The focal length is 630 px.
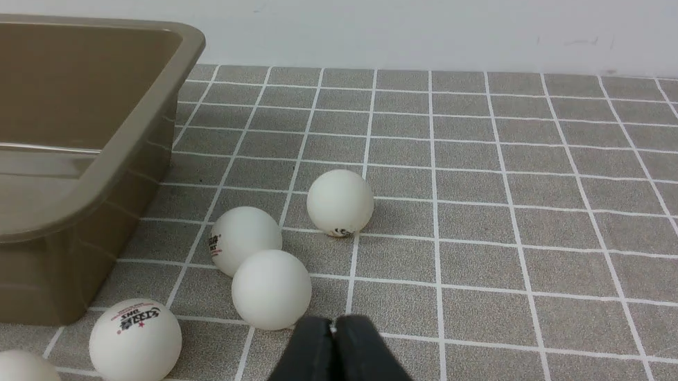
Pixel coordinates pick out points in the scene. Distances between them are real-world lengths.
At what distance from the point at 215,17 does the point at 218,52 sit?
1.34 inches

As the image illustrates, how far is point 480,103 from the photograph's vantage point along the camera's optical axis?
53.0cm

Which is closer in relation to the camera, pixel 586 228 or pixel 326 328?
pixel 326 328

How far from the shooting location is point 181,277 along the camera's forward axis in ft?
1.17

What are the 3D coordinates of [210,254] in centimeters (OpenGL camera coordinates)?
(-7.7, -3.9, -37.4)

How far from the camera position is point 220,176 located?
17.30 inches

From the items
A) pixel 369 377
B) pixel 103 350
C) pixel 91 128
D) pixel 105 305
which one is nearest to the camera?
pixel 369 377

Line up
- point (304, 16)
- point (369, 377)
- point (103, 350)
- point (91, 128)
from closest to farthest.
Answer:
1. point (369, 377)
2. point (103, 350)
3. point (91, 128)
4. point (304, 16)

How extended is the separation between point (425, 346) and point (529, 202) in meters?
0.15

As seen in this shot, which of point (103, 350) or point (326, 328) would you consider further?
point (103, 350)

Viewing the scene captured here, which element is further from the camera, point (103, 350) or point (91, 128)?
point (91, 128)

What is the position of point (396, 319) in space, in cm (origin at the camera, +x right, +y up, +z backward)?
(3.1, -6.8, -33.5)

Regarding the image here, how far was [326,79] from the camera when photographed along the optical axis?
0.56m

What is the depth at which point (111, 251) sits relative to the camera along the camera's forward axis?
35.2cm

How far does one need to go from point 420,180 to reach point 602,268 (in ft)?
0.42

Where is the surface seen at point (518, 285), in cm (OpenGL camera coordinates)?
(10.0, -5.3, -35.6)

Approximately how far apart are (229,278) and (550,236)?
0.20 m

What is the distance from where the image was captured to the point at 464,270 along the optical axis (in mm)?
365

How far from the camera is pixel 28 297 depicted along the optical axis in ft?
0.99

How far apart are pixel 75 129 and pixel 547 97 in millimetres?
379

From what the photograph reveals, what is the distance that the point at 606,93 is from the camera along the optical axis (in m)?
0.55

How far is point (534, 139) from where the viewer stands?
1.589ft

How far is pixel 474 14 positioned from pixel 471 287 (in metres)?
0.29
